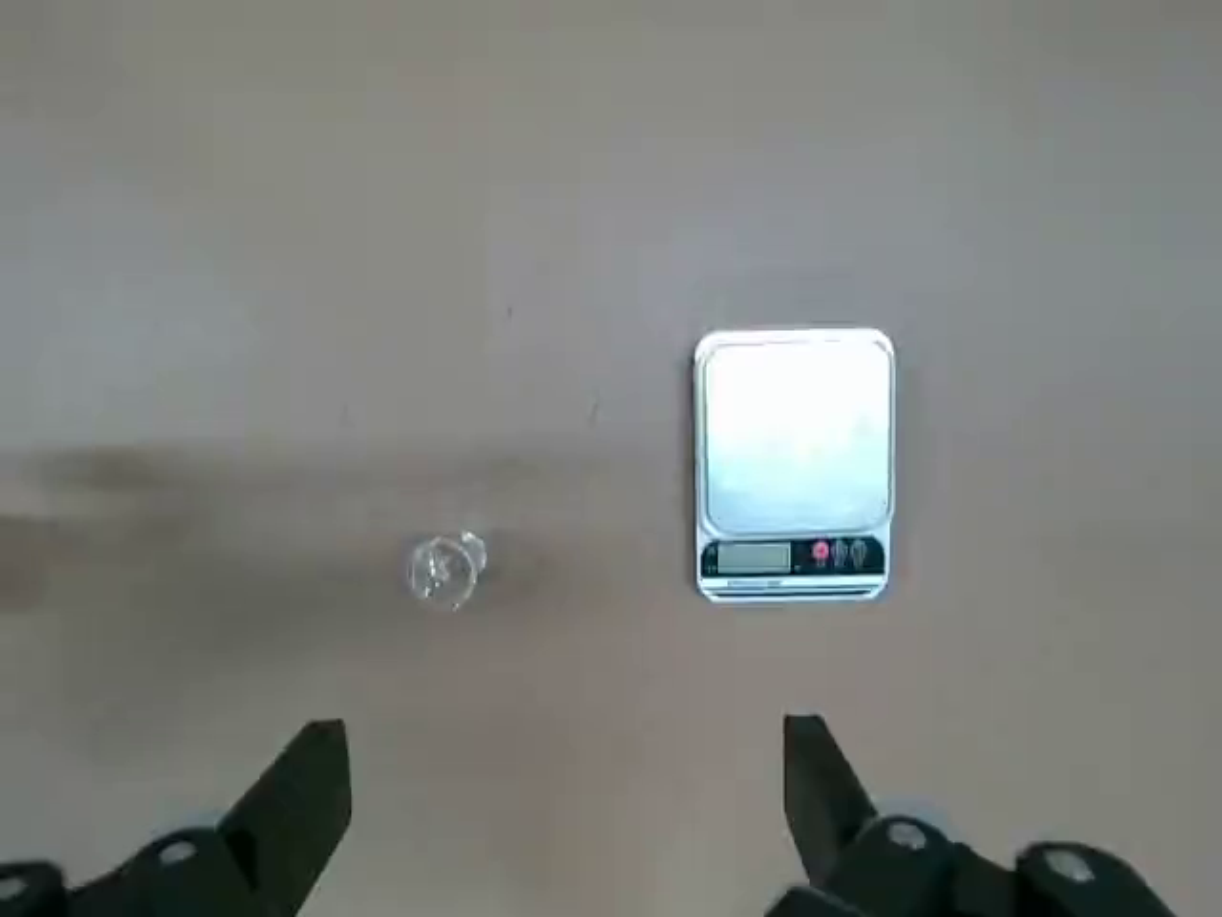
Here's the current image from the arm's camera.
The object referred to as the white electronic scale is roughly 20.5 cm long.
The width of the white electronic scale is 14.6 cm.
